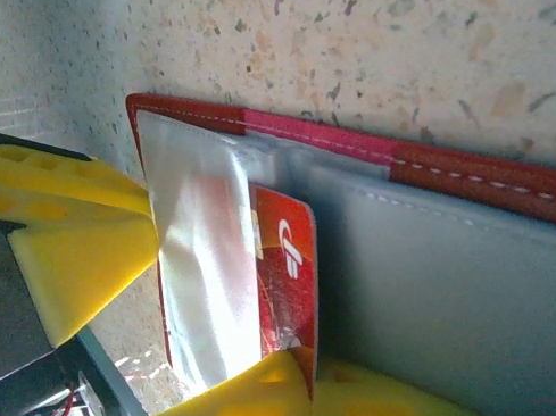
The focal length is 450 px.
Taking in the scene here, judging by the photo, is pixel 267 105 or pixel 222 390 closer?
pixel 222 390

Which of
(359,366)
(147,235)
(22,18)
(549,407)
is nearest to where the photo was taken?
(549,407)

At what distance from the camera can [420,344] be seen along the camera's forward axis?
0.240 ft

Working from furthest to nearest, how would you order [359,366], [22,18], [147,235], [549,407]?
[22,18] > [147,235] > [359,366] > [549,407]

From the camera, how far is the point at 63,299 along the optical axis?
120 mm

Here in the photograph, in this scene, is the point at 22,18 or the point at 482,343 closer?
the point at 482,343

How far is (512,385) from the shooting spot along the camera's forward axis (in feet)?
0.205

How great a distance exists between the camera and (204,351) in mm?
140

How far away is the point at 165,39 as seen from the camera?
0.389ft

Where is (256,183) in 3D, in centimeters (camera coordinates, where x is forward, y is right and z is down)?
(9.0, -0.4, -0.5)

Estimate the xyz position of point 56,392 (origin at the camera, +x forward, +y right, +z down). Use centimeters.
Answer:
(39.0, -19.0, 15.9)

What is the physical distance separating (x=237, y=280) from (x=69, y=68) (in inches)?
5.06

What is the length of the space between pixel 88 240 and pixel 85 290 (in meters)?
0.014

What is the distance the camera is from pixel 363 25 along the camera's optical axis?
7.0 cm

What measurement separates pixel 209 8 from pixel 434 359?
0.085m

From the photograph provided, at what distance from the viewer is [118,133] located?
16.5 centimetres

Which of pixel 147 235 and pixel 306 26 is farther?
pixel 147 235

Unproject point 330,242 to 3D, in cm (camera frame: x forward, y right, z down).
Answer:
(8.2, 1.0, 0.6)

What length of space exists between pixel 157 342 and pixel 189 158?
0.132 meters

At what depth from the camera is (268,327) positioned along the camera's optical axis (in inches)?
3.97

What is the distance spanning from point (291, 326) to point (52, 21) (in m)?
0.164

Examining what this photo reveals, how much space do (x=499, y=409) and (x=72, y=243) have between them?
0.343 feet

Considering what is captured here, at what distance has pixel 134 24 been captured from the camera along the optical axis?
0.130 meters
